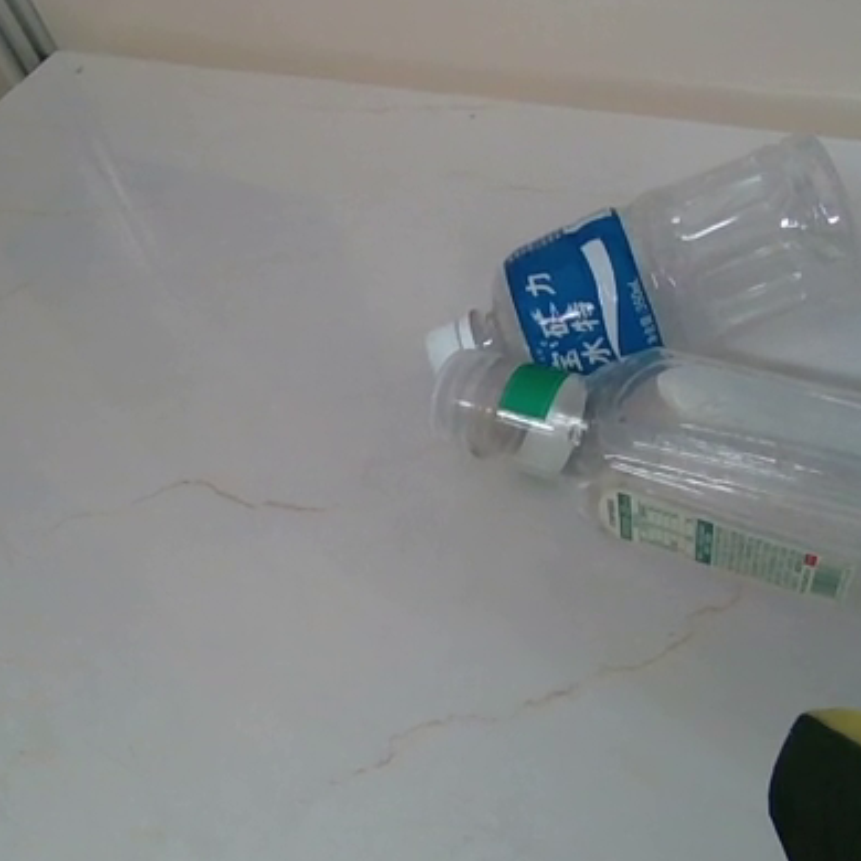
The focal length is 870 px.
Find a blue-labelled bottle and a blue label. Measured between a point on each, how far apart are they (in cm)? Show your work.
Blue-labelled bottle: pixel (742, 243), depth: about 30.2 cm
Blue label: pixel (575, 281), depth: about 32.0 cm
Offset across the image: about 5.5 cm
Depth offset = 32.0 - 30.2 = 1.8 cm
Straight-line distance = sqrt(offset across the image^2 + depth offset^2) = sqrt(5.5^2 + 1.8^2) = 5.8 cm
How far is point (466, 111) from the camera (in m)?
0.501
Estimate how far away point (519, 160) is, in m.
0.461
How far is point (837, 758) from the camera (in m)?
0.083
